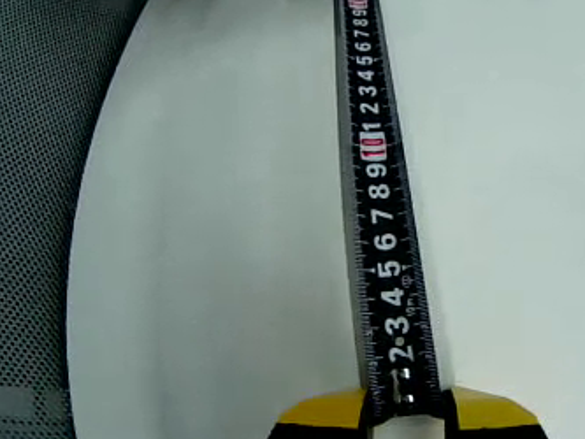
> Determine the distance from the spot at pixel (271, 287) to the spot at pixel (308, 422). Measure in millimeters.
~69 millimeters
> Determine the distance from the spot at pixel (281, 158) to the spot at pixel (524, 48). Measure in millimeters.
~139 millimeters
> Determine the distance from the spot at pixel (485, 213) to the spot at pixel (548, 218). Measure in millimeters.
~28 millimeters
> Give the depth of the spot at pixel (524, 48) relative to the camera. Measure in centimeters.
The camera is 15.3 centimeters from the spot at pixel (524, 48).
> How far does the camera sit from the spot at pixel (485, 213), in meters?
About 0.133 meters from the camera.
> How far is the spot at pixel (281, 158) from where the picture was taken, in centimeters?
The camera is 16.7 centimeters from the spot at pixel (281, 158).
